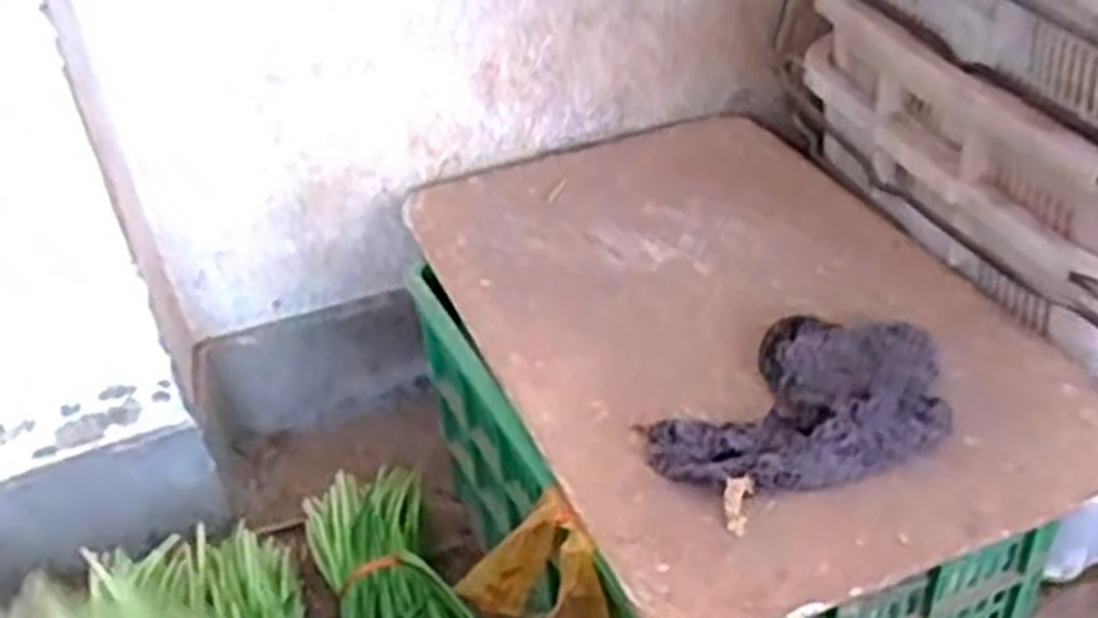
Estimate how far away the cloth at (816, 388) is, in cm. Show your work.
Edge pixels: (636, 428), (936, 353)
True size: about 22.0 cm
Apparent size = sqrt((936 - 636)^2 + (428 - 353)^2) = 309 px
Focal length: about 1110 px
Distance = focal length * true size / apparent size = 1110 * 22.0 / 309 = 79.0 cm
